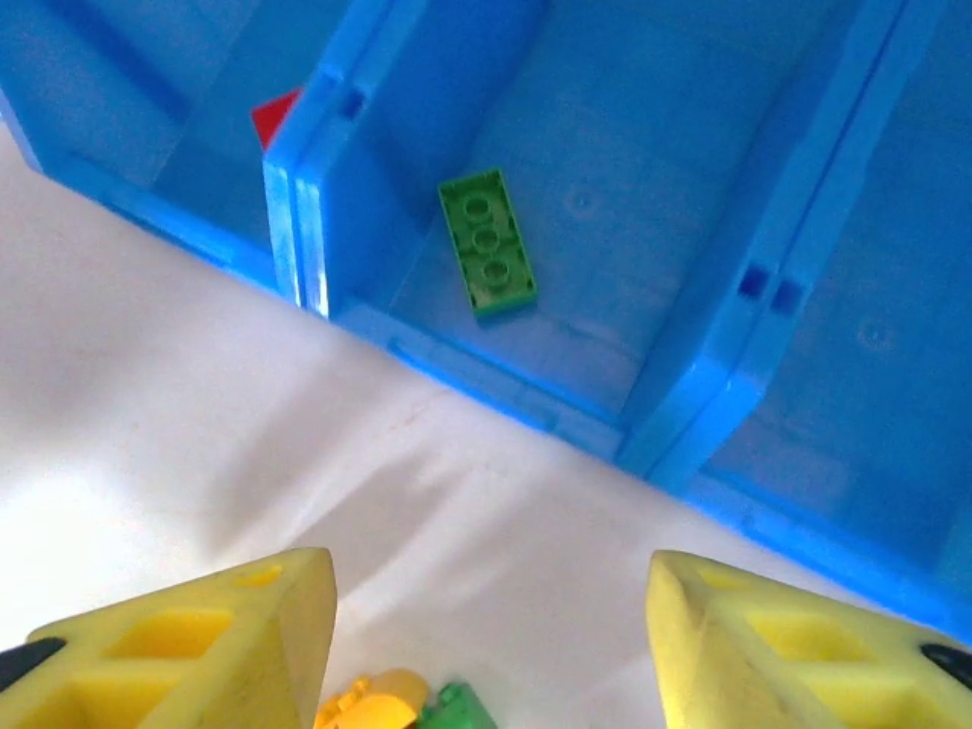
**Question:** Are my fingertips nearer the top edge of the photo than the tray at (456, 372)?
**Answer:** No.

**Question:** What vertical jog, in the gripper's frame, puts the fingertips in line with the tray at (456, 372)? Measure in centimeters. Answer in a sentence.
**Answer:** In the end effector's frame, the vertical correction needed to align with the tray at (456, 372) is 3.9 cm down.

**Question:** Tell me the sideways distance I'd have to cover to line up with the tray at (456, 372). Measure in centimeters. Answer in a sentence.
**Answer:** The off-center distance of the tray at (456, 372) from the gripper centerline is 1.4 cm to the left.

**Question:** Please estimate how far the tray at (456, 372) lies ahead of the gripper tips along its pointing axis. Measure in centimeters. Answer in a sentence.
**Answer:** The approach depth from the fingertips to the tray at (456, 372) is about 14.5 cm.

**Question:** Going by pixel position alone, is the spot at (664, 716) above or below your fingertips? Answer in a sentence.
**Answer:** In the photo, the spot at (664, 716) is below the fingertips.

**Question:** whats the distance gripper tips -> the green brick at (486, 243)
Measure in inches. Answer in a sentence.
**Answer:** The gap between the jaw tips and the green brick at (486, 243) is about 8.2 in.

